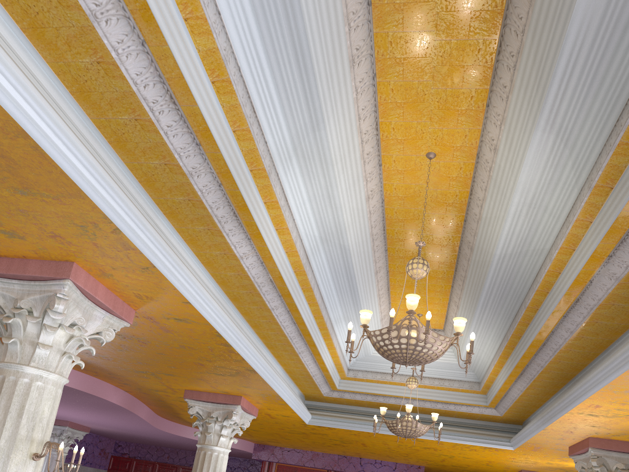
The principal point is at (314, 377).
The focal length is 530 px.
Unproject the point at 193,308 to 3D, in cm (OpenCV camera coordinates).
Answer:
(-116, -66, 503)

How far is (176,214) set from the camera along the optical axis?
447cm

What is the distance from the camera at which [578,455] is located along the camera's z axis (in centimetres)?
850

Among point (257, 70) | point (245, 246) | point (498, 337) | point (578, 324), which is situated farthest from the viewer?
point (498, 337)

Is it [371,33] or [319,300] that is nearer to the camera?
[371,33]

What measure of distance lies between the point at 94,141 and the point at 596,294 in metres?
4.33

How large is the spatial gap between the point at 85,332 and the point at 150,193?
1.44 meters

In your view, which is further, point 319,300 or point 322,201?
point 319,300

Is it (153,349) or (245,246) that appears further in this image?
(153,349)

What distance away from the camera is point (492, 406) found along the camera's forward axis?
963 cm

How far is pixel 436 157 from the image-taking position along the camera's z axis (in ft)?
16.4

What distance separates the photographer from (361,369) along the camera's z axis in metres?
10.0

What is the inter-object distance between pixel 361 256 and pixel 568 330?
8.06 feet

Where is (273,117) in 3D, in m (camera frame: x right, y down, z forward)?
(-0.31, -1.96, 3.97)

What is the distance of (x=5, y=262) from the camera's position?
14.8 feet

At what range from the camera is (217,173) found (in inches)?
157

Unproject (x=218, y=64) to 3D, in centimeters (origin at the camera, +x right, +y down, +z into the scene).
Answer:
(-59, -193, 325)

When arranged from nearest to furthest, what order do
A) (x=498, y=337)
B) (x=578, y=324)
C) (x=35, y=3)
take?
(x=35, y=3), (x=578, y=324), (x=498, y=337)

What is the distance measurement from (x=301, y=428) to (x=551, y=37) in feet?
29.4

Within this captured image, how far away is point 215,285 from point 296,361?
2711 mm

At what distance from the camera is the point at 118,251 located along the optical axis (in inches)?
160

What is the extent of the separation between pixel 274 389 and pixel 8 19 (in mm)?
5718

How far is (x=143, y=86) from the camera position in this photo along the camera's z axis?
3.14 meters
